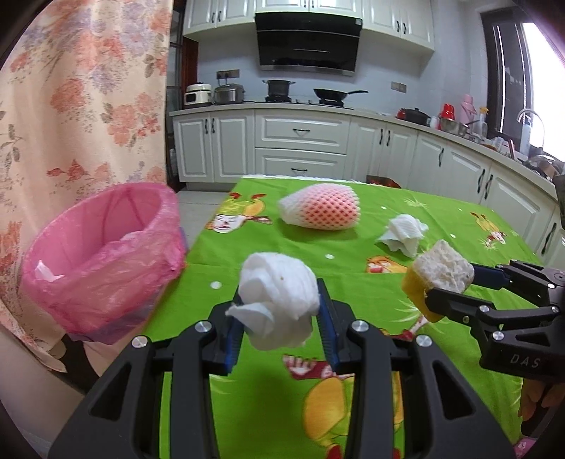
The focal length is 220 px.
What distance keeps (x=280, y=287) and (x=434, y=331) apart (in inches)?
8.06

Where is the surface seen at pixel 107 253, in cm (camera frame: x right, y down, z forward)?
(-15.0, 1.8, 14.3)

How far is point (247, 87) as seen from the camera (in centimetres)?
182.6

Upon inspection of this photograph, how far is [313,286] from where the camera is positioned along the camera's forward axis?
9.8 centimetres

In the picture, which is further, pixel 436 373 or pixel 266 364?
pixel 266 364

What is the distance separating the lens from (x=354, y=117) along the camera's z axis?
142.4 cm

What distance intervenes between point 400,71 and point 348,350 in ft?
8.193

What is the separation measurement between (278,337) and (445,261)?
14.5 cm

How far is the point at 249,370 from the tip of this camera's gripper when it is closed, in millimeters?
88

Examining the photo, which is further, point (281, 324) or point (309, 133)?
point (309, 133)

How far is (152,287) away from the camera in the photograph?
0.185m

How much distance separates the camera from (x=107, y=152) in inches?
13.42

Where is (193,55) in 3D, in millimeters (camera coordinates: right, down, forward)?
(-944, -1903, 1616)

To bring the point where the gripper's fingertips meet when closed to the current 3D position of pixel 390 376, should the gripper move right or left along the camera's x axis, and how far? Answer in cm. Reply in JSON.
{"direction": "right", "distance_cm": 3.4}

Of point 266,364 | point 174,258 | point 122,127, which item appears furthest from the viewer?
point 122,127

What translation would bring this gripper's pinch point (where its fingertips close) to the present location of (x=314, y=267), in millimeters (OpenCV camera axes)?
(40, 7, 129)

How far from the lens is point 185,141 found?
1679 millimetres

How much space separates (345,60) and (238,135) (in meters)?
1.221

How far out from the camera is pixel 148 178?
0.534m

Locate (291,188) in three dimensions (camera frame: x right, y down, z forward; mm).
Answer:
(21, -94, 459)

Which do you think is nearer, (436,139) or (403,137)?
(436,139)

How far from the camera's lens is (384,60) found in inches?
58.17

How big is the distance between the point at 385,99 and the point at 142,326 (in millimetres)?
2418

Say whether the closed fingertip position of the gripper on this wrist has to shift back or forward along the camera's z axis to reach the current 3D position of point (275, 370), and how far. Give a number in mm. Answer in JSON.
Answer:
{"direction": "forward", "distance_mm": 24}

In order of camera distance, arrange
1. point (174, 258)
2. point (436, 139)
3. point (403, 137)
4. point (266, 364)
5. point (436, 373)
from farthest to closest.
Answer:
point (403, 137)
point (436, 139)
point (174, 258)
point (266, 364)
point (436, 373)

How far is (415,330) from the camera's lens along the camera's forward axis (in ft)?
0.584

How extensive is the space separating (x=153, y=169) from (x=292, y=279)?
2.078 feet
